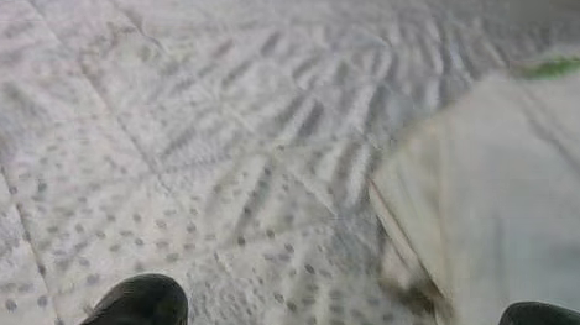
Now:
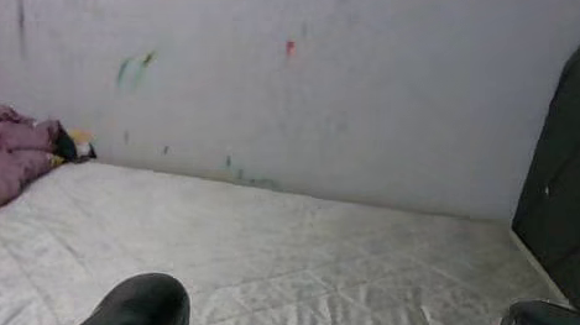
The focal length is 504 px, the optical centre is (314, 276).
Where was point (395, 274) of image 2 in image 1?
[515, 10]
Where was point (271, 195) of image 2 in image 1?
out of view
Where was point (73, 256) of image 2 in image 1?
out of view
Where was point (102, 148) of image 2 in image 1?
out of view
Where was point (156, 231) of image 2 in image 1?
out of view
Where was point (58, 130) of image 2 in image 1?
out of view
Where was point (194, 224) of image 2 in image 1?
out of view
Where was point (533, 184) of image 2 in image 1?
out of view
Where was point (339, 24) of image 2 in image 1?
out of view
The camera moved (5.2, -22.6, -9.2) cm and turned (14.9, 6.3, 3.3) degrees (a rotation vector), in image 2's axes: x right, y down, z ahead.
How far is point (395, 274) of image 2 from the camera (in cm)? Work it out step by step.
In image 1: (515, 10)
Lens distortion: small
Without the rotation = (515, 10) rotated by (-14.9, -6.3, -3.3) degrees = (428, 158)
Shift in y = 158 - 274 = -116 px
Pixels from centre = 158 - 276 = -118 px
Depth = (focal length × move down - pixels from centre × move ahead) / shift = (504 × (-22.6) - (-118) × (-9.2)) / (-116) = (-11390.4 - 1085.6) / (-116) = -12476 / (-116) = 107.6 cm
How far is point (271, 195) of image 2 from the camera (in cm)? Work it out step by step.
In image 1: out of view, so can't triangulate
Depth by eye ≈ 138.5 cm
